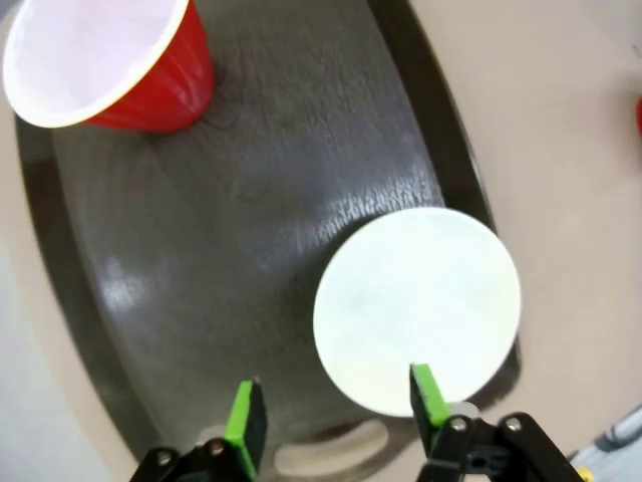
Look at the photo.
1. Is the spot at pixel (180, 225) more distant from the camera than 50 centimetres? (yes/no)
no
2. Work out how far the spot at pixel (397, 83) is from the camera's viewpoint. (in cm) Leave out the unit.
22.1
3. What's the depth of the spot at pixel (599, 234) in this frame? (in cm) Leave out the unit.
25.9
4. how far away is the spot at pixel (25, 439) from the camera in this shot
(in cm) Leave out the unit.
21.9
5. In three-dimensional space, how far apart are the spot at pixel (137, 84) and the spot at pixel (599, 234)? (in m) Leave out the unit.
0.357
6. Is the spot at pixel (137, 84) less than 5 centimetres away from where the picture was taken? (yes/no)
no
